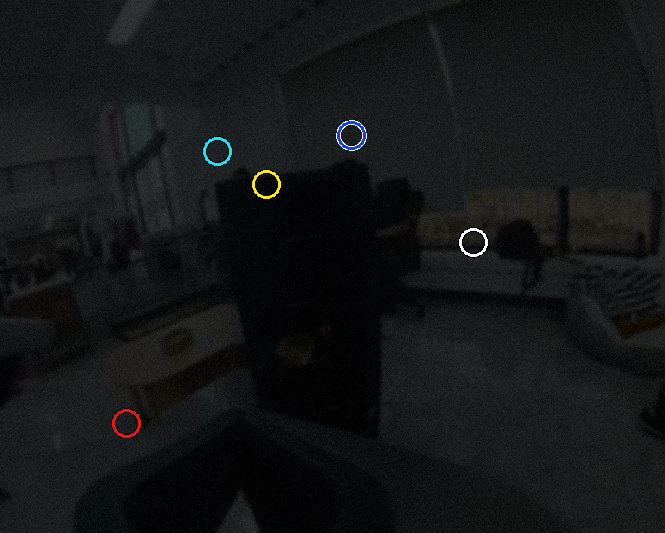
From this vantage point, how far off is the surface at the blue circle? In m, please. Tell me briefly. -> Estimated at 2.52 meters.
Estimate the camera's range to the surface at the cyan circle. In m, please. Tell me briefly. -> It's roughly 3.13 meters from the lens.
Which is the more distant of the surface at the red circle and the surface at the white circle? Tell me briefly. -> It would be the surface at the white circle.
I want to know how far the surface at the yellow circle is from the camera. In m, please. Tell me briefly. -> The depth is 0.59 meters.
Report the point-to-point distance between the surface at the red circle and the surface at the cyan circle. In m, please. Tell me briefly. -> Best guess: 3.27 meters.
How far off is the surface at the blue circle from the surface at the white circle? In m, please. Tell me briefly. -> 1.47 meters
